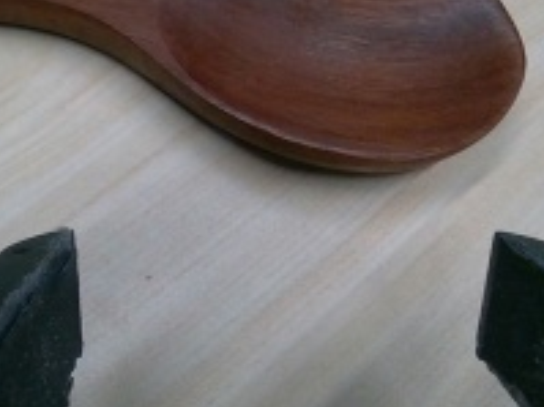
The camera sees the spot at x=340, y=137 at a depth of 6 inches.
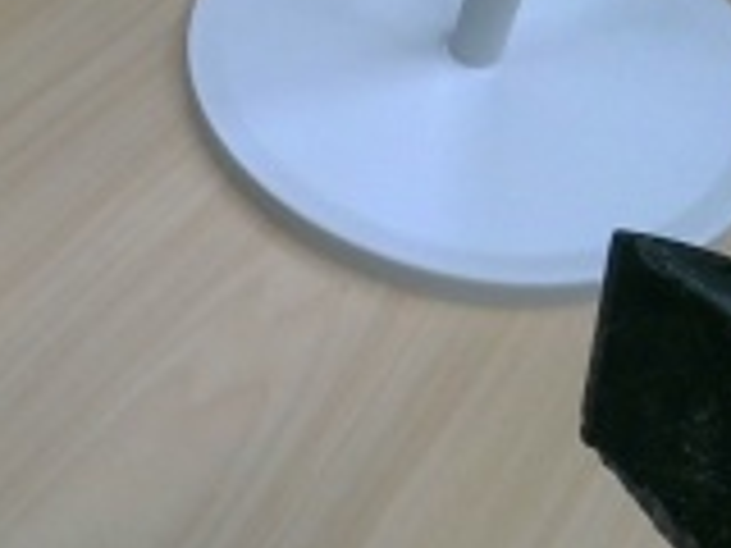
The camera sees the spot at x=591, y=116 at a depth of 14 inches.
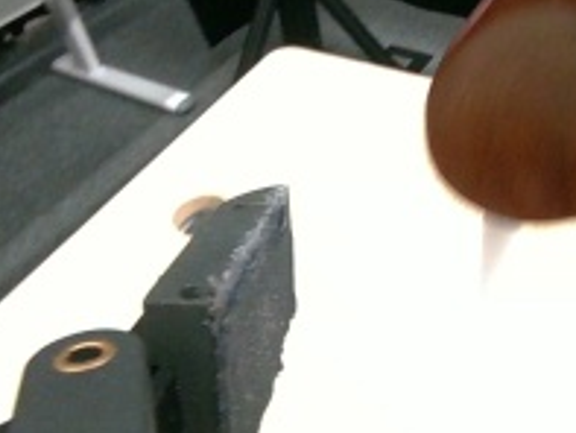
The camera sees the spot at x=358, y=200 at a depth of 21 inches.
